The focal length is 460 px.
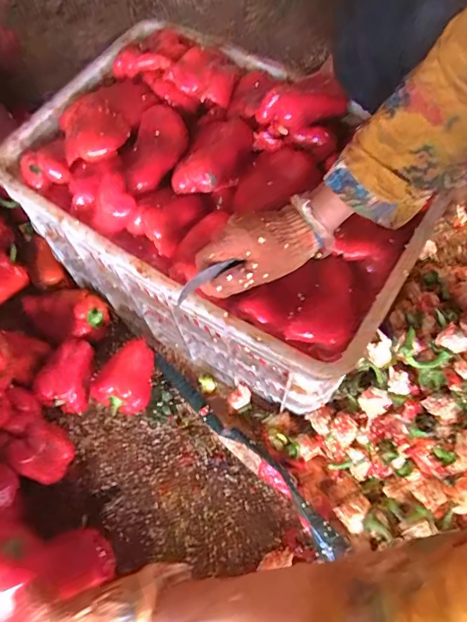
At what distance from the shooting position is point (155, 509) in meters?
0.65

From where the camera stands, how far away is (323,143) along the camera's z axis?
55.4 cm

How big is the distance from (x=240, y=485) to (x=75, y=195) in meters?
0.45

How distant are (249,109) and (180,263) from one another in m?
0.23

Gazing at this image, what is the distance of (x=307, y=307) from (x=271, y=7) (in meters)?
0.76

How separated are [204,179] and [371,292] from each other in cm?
22.7

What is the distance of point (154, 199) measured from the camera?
0.53 metres

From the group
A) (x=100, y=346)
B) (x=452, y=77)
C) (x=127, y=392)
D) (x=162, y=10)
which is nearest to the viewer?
(x=452, y=77)

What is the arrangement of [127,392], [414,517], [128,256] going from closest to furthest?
[128,256] < [414,517] < [127,392]

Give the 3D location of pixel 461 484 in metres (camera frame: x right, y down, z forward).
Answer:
(0.284, 0.217, 0.574)

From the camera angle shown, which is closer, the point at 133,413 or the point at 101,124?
the point at 101,124

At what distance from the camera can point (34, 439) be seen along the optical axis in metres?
0.60

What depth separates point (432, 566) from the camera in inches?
9.51

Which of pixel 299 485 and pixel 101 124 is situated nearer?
pixel 101 124

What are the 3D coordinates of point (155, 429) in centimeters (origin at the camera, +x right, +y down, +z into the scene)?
(-11.9, 18.0, 69.4)

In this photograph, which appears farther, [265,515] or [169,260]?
[265,515]

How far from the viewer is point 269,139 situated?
55.3 cm

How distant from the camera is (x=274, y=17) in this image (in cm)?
94.9

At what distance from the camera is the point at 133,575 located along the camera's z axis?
380 mm

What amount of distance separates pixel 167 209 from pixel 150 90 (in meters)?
0.18

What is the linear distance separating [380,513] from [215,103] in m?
0.57

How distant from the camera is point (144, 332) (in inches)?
29.80

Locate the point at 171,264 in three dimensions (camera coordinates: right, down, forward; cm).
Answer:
(-7.0, -5.3, 52.4)
